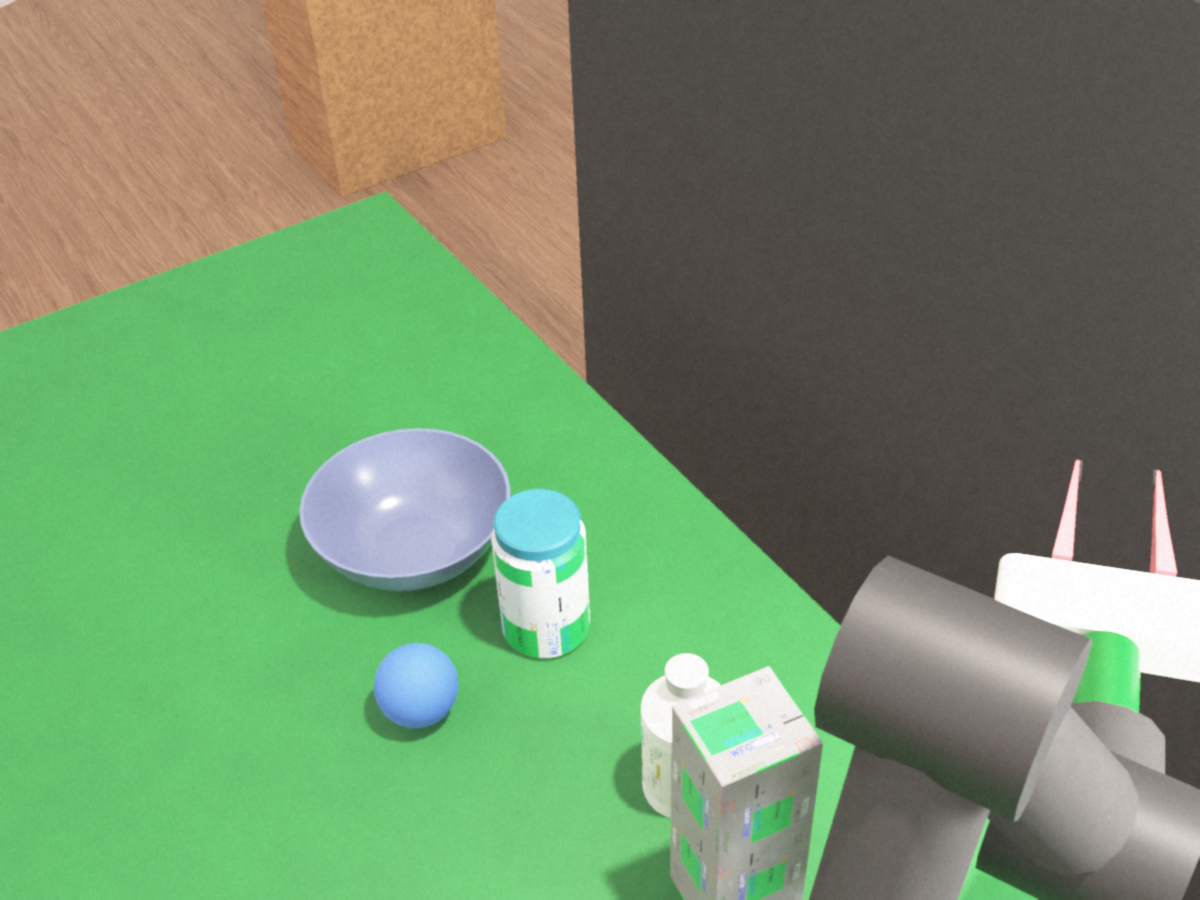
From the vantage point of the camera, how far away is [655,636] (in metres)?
1.192

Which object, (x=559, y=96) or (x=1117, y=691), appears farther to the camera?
(x=559, y=96)

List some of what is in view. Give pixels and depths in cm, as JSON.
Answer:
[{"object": "ball", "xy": [416, 685], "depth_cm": 108.7}, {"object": "bowl", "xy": [404, 508], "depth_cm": 130.5}]

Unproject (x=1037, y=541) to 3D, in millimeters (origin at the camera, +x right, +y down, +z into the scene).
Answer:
(431, 90, 1376)

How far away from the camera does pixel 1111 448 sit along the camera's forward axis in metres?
1.236

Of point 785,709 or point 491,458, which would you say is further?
point 491,458

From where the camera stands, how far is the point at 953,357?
53.97 inches

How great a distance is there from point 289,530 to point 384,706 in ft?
0.867

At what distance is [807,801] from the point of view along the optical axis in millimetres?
899

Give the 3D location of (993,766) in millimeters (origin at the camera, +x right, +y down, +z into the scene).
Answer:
(189, 152, 672)

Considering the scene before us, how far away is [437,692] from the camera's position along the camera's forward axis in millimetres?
1093

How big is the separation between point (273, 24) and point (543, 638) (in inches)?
96.85

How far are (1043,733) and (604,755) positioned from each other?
1.651 ft

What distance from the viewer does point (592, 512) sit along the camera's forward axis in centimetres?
130.2

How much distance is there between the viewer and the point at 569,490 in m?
1.325

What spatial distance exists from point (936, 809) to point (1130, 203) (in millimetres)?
600

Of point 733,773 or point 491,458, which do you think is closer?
point 733,773

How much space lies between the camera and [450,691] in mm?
1104
